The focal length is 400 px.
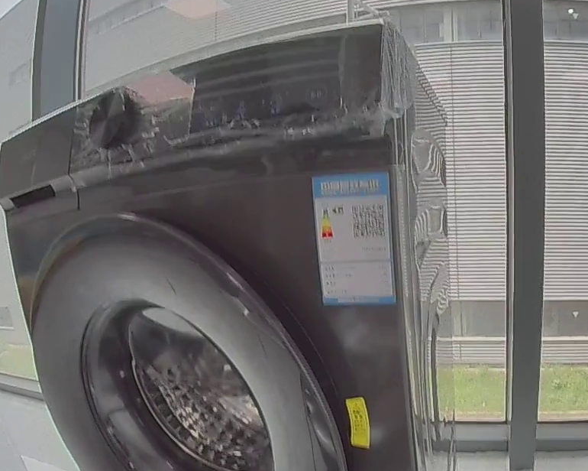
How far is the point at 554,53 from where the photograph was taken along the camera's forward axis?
76.0cm

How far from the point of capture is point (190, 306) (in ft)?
1.272

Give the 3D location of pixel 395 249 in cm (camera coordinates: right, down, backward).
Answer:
(8.2, 1.1, -32.1)

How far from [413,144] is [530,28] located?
554 mm

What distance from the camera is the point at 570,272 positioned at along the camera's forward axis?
0.787 metres

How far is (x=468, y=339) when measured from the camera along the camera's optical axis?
35.83 inches

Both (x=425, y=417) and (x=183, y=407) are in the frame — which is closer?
(x=425, y=417)

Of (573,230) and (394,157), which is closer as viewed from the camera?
(394,157)

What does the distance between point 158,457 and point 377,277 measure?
0.455m

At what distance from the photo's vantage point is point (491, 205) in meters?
0.854

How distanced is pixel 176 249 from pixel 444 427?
0.431 meters

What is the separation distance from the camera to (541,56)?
658 mm

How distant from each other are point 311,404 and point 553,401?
2.882ft

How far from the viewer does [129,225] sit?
40.2 cm

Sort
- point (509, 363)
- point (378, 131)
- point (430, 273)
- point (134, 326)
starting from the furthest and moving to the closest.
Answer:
1. point (509, 363)
2. point (134, 326)
3. point (430, 273)
4. point (378, 131)

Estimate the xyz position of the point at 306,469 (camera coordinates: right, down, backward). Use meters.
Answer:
(-0.002, 0.219, -0.350)

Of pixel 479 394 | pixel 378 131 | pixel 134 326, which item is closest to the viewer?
pixel 378 131

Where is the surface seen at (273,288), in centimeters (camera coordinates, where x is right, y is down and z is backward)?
(-1.9, 4.8, -37.5)

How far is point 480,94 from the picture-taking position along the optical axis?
84.5cm

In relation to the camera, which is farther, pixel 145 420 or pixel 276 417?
pixel 145 420

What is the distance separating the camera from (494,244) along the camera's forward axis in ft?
2.817

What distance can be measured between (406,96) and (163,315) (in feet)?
1.173

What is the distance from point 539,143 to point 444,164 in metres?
0.249
